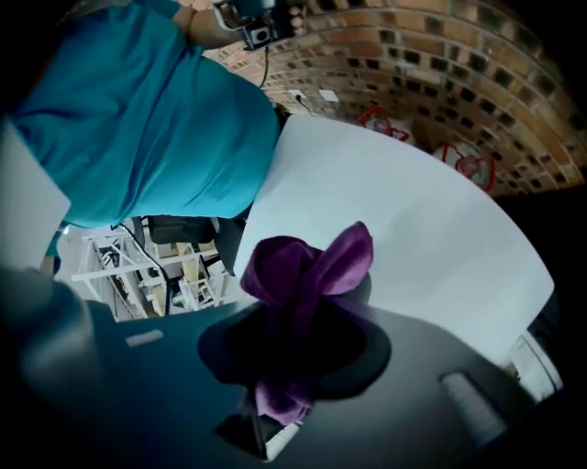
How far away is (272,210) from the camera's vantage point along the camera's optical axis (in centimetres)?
38.4

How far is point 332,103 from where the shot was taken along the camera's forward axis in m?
0.632

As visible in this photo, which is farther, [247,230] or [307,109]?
[307,109]

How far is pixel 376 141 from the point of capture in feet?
0.701

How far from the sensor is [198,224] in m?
1.000

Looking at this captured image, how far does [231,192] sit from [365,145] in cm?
35.0

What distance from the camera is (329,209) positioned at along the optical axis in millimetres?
287

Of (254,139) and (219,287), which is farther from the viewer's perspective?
(219,287)

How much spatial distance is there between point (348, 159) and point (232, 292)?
234.7cm

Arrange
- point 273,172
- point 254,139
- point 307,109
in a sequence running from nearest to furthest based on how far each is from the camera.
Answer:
point 254,139 → point 273,172 → point 307,109

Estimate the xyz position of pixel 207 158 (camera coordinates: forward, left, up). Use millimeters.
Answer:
(248, 185, 153)

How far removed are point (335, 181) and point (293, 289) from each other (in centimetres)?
24.5

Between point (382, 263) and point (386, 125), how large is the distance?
495 millimetres

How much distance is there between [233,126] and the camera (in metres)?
0.241

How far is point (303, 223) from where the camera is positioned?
32.9 cm

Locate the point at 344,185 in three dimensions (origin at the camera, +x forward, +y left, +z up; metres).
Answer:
(0.263, -0.100, 0.089)

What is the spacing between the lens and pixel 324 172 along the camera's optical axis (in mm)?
284

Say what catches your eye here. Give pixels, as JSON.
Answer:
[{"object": "purple cloth", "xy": [307, 270]}]
